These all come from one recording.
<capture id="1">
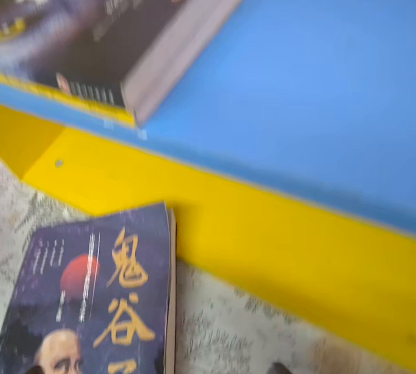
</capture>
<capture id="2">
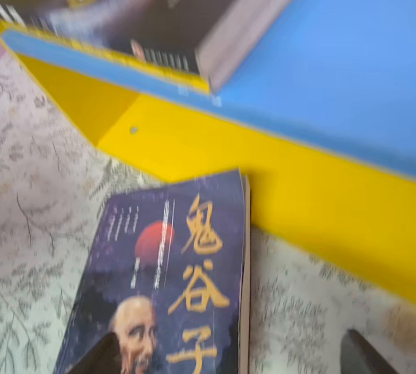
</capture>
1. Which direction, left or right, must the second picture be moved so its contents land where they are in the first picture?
left
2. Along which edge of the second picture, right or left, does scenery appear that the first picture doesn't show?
left
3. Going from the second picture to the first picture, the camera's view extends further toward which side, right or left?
right
